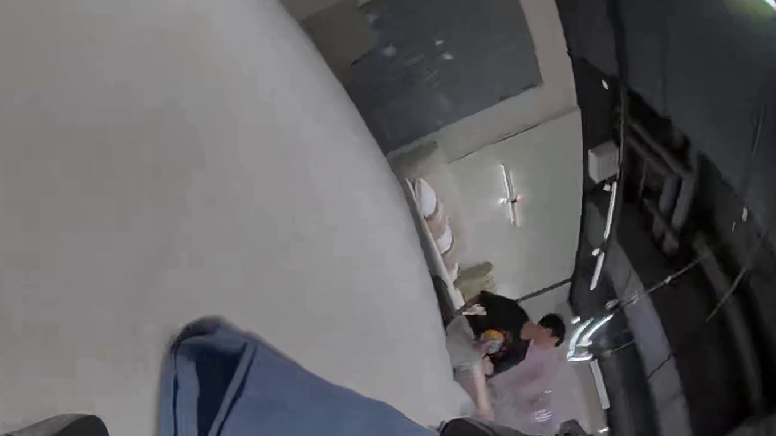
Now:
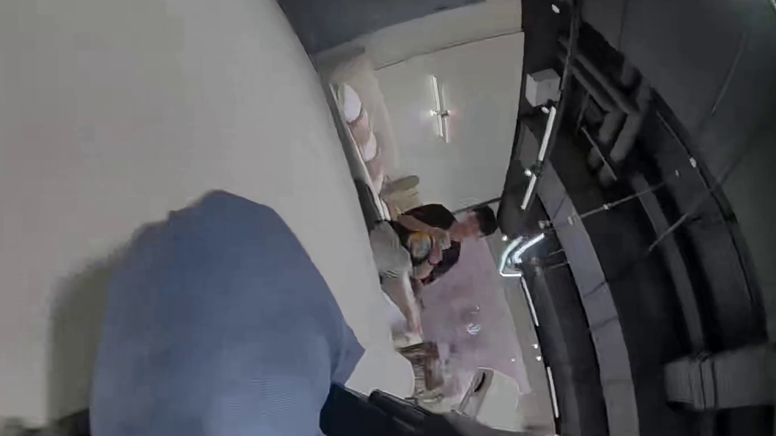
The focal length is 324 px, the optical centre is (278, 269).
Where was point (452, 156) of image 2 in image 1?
[523, 241]
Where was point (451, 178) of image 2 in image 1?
[524, 263]
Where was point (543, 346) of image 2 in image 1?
[612, 429]
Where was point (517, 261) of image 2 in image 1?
[587, 344]
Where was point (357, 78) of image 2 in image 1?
[432, 173]
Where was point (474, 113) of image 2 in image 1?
[542, 197]
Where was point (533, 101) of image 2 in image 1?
[596, 177]
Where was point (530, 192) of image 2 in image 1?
[598, 271]
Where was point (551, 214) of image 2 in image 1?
[618, 292]
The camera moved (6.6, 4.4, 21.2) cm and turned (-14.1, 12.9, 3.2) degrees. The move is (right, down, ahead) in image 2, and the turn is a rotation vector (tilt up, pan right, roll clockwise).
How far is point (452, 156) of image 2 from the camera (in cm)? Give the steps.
In image 1: (523, 241)
Lens distortion: too large to triangulate
Depth ≈ 401.9 cm
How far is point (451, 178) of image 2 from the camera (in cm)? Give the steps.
In image 1: (524, 263)
Lens distortion: too large to triangulate
Depth ≈ 447.8 cm
